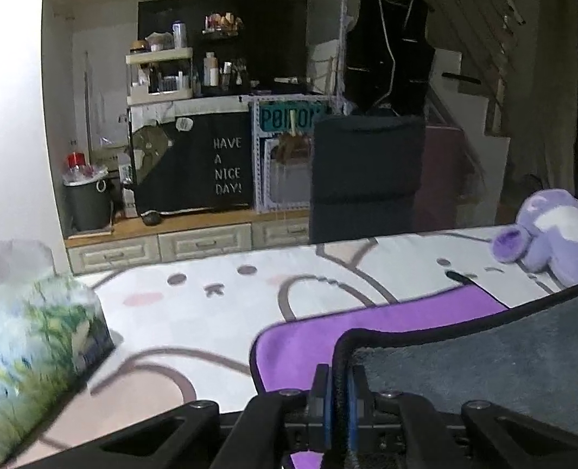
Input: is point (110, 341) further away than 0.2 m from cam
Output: Yes
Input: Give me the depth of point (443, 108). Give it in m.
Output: 2.120 m
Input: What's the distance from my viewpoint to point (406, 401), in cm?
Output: 9.6 cm
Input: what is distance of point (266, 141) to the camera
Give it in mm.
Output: 1998 mm
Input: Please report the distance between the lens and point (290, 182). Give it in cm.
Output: 209.0 cm
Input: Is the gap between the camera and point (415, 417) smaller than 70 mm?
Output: No
